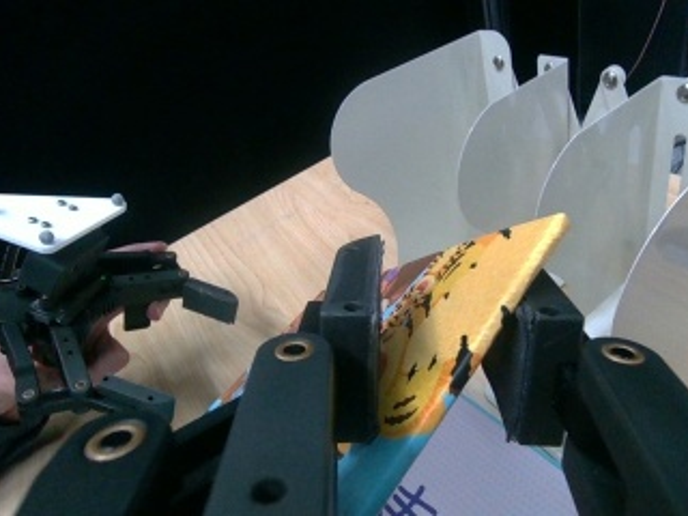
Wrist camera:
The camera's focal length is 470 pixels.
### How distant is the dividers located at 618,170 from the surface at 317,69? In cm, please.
Somewhere around 109.6 cm.

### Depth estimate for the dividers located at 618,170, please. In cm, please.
About 23.7 cm.

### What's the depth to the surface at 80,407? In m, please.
0.282 m.

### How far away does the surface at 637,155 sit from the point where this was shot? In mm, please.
I'd estimate 240 mm.

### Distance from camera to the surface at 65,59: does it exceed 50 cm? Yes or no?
Yes

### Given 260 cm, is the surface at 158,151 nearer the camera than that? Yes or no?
Yes

